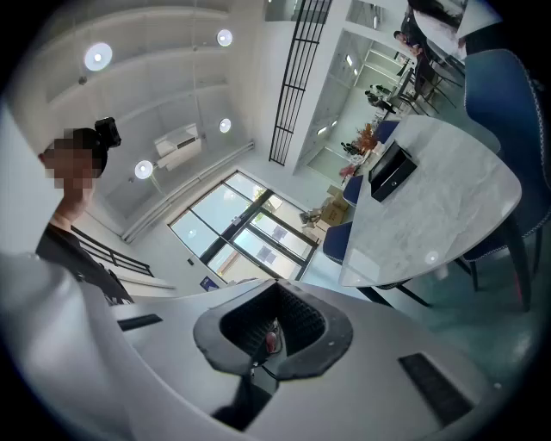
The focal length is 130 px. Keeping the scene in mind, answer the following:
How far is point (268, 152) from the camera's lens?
5091mm

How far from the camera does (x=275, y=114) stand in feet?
12.160

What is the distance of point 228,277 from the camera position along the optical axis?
3.175 meters

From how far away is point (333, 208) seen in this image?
3348 millimetres

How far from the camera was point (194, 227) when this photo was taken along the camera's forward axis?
3.657 metres

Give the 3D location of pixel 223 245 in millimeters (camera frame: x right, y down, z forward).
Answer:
(-1535, 788, 3558)

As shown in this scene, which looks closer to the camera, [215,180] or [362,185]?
[362,185]

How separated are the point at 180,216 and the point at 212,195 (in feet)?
4.329

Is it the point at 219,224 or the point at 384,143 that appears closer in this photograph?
the point at 384,143

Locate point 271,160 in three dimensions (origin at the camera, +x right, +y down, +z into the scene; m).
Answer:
(-0.208, -2.415, 5.217)

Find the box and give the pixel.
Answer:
(392,170)

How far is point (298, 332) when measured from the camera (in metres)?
0.073

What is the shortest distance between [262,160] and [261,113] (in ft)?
6.071

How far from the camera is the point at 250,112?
3.976 metres

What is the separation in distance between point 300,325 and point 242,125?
604.4cm

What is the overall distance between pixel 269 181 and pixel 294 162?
1.292m

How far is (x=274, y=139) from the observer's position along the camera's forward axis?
176.76 inches

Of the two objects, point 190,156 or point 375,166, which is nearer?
point 375,166
